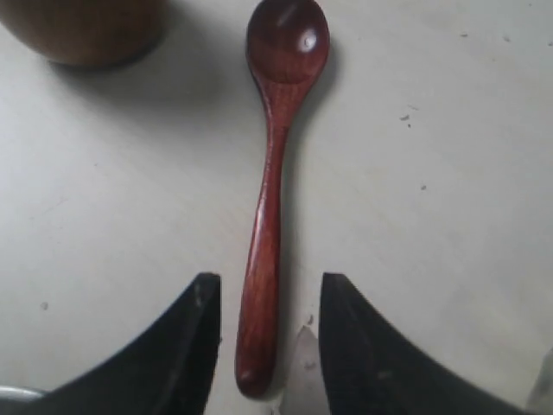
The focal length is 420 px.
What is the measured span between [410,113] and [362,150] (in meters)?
0.034

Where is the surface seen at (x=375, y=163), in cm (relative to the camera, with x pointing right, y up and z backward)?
(4.7, 1.2, -19.9)

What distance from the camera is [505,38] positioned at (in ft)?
0.777

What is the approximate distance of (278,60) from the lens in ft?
0.668

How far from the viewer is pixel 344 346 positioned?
3.62 inches

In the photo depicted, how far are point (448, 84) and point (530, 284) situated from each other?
104 mm

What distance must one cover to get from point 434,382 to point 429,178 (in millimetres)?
142

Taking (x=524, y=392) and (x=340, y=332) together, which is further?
(x=524, y=392)

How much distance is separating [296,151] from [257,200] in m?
0.031

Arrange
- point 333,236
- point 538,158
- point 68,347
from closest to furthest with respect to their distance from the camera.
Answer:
point 68,347 → point 333,236 → point 538,158

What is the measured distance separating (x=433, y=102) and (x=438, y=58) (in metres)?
0.029

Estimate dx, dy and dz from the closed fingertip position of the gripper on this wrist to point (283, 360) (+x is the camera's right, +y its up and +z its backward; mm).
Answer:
(4, -33, -42)

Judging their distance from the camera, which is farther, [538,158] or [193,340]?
[538,158]

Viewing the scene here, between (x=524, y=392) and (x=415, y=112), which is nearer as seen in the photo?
(x=524, y=392)

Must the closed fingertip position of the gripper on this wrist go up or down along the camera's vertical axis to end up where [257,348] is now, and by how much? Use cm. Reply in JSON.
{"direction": "down", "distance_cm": 2.5}

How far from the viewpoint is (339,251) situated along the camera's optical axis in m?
0.181

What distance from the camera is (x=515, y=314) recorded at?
0.583 ft

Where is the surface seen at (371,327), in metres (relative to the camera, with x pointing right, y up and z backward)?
(0.020, -0.028, -0.088)

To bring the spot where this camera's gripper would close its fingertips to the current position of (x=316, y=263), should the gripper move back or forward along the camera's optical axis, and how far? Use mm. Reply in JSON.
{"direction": "forward", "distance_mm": 58}

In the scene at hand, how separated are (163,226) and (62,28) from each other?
3.35 inches

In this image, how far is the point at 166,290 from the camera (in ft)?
0.548

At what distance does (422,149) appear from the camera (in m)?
0.204

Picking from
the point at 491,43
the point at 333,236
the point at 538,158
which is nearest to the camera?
the point at 333,236

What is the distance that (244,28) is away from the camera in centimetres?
22.1

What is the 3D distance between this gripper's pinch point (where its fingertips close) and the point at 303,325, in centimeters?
5.4

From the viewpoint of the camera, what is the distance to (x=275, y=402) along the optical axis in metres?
0.156

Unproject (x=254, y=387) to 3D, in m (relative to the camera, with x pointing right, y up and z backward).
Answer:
(-0.007, -0.069, -0.150)
